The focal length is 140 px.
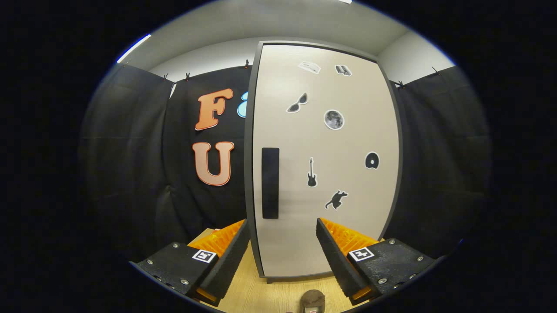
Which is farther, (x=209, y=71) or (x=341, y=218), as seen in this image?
(x=209, y=71)

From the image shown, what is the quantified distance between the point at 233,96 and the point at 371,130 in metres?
0.824

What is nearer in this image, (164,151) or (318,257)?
(318,257)

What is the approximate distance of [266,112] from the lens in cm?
26.2

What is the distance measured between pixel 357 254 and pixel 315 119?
0.851 feet

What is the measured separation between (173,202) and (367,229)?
1.210 m

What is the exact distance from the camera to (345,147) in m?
0.267

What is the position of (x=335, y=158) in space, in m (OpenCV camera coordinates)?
(0.106, -0.010, 0.269)

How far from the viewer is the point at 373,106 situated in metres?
0.260

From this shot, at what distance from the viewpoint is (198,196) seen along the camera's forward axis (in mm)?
849

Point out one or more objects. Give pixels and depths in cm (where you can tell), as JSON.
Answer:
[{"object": "wooden floor", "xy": [261, 291]}, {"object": "brown shoe", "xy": [313, 301]}, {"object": "shoe cabinet", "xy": [324, 174], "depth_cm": 27.2}, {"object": "dark vertical handle", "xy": [270, 183], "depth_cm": 24.8}]

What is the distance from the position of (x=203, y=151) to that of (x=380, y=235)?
1008mm

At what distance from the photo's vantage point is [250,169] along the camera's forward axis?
0.268 meters

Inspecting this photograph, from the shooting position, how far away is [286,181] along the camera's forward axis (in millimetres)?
273

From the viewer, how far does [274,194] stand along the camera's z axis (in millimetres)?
253

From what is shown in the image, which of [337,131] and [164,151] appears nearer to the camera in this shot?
[337,131]

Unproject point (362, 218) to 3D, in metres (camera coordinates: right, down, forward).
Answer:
(0.192, 0.156, 0.280)

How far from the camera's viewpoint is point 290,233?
0.925ft
